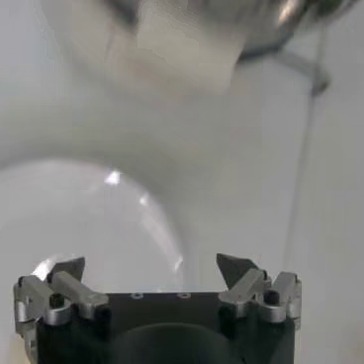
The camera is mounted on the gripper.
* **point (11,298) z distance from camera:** 0.346 meters
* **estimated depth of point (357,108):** 0.589 meters
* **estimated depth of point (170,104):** 0.445 meters
